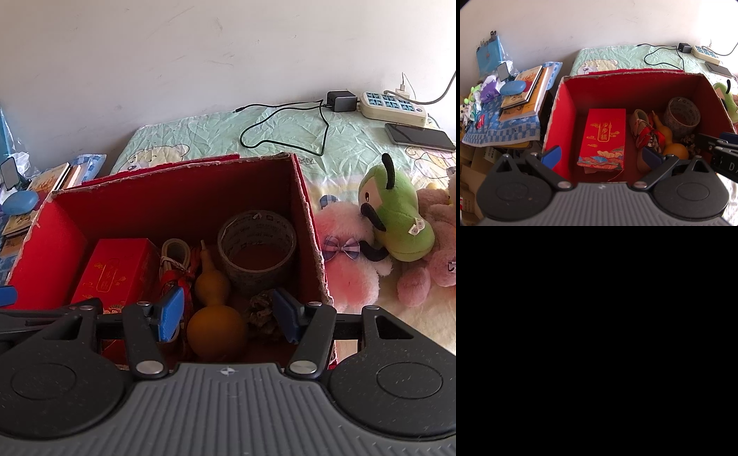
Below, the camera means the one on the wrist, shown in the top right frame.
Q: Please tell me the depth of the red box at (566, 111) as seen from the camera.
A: 9.4 inches
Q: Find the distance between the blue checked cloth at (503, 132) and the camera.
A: 13.9 inches
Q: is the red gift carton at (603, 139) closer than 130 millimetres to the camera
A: no
